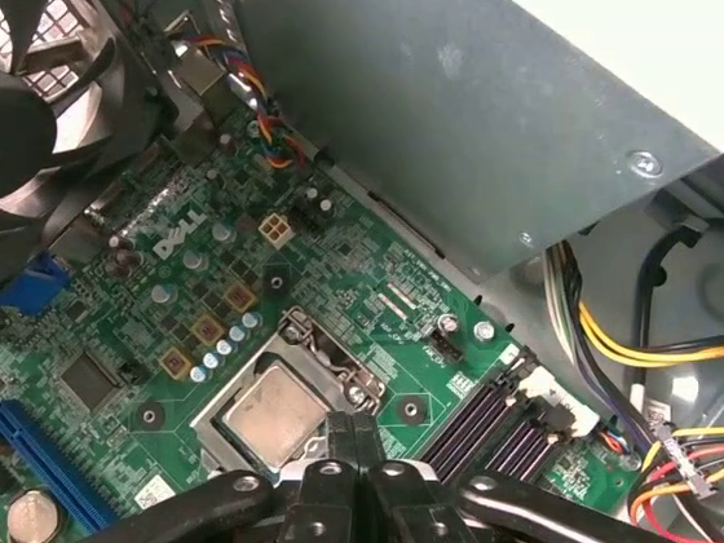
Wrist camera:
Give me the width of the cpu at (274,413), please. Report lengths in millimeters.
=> 32 millimeters
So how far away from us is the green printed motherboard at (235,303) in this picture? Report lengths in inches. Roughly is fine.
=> 8 inches
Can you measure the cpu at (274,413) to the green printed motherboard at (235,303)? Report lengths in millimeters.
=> 46 millimeters
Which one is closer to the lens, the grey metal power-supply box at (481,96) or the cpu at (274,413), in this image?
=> the grey metal power-supply box
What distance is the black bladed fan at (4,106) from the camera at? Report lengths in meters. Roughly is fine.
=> 0.12 meters
